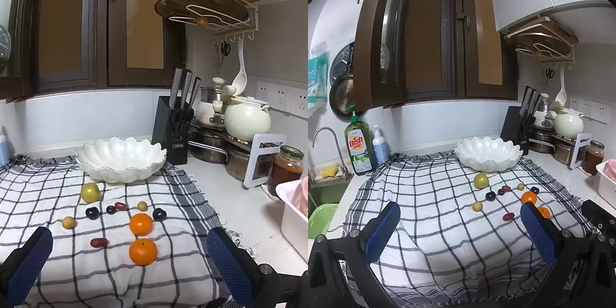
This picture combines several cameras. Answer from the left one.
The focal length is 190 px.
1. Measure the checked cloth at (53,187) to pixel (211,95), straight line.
62 cm
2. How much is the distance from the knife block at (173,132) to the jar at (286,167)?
38 cm
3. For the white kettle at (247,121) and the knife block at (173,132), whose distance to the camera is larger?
the knife block
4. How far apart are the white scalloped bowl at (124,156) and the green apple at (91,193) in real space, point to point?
28 cm
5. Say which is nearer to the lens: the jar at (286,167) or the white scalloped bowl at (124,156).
the jar
